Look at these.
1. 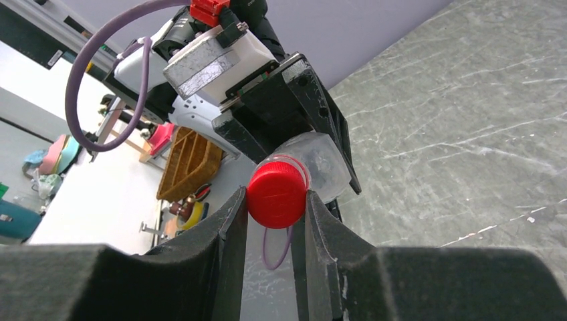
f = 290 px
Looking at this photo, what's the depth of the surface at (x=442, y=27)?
25.2 in
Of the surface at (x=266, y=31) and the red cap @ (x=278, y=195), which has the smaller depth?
the red cap @ (x=278, y=195)
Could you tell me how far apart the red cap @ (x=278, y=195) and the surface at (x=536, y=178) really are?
16.3 in
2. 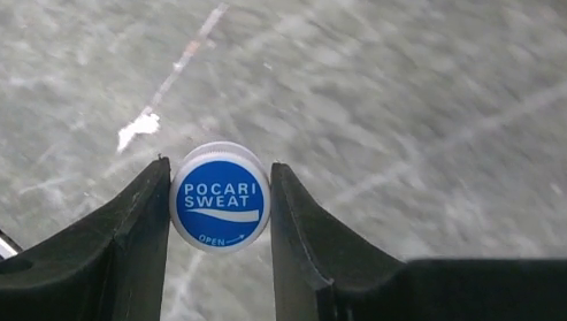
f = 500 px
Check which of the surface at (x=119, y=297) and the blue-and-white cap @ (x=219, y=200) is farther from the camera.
the blue-and-white cap @ (x=219, y=200)
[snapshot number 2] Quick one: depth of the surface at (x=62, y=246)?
3.3 in
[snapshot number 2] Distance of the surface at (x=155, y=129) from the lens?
12.1 in
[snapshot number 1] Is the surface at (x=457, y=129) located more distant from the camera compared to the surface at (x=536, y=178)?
yes
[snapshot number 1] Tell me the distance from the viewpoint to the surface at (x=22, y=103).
111.5 in
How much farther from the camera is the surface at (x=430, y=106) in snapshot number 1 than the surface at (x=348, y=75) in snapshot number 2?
10.3 in
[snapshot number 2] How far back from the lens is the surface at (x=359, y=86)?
11.4 in
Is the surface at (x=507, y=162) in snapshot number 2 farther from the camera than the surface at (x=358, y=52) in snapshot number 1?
no
